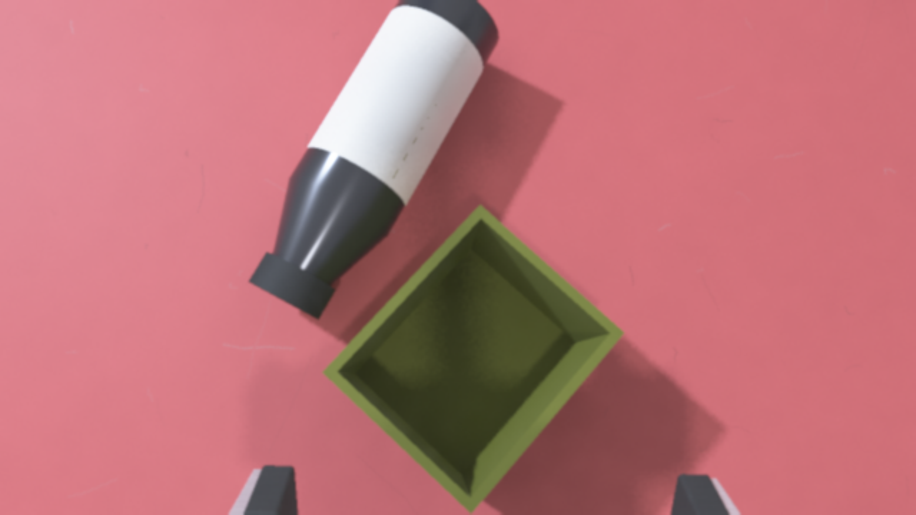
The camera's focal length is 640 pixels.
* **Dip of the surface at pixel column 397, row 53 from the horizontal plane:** 15 deg
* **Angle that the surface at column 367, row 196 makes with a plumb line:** 58 deg
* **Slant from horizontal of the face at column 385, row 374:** 0 deg
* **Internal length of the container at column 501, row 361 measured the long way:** 70 millimeters
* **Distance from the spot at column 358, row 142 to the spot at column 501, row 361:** 104 millimeters
